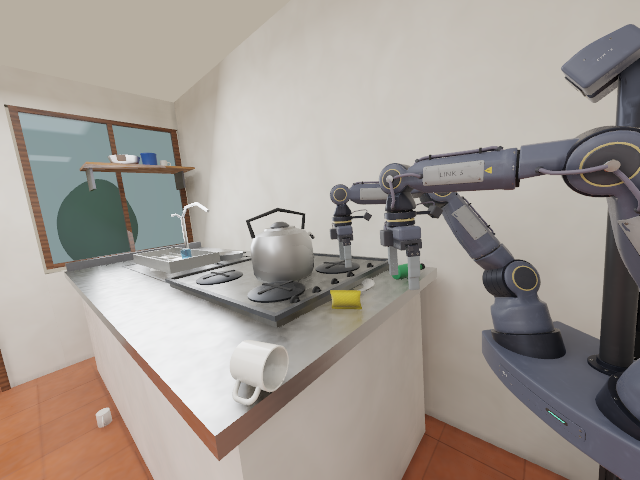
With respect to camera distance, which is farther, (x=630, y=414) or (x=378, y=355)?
(x=378, y=355)

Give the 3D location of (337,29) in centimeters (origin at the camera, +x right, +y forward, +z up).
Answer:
(10.6, 155.7, 127.5)

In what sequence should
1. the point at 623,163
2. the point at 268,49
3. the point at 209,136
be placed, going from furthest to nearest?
1. the point at 209,136
2. the point at 268,49
3. the point at 623,163

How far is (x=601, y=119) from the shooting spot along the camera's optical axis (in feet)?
3.055

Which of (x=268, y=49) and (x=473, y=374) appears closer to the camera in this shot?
(x=473, y=374)

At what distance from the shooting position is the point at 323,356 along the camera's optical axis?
65.8 centimetres

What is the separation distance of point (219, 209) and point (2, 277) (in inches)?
72.16

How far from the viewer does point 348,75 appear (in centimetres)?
155.8

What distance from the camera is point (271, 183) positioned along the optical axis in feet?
7.172

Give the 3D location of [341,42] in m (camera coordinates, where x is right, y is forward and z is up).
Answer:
(0.130, 1.553, 1.194)

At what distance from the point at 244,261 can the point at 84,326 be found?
6.965 ft

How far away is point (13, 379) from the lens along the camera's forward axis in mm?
2235

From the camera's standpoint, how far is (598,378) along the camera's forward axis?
1.881 ft

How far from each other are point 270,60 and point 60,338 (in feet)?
10.349

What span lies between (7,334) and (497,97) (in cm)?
389.0

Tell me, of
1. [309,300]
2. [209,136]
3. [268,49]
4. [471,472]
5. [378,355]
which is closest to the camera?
[309,300]

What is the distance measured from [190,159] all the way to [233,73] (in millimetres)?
1239

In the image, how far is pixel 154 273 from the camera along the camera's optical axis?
1.829 metres

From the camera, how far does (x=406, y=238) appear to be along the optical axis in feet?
1.752

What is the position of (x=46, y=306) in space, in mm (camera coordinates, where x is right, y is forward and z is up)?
(-2526, 2374, -614)

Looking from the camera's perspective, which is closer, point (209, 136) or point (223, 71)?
point (223, 71)

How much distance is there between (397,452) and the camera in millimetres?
1185

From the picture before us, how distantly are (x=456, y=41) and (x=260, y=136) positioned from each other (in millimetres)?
1512
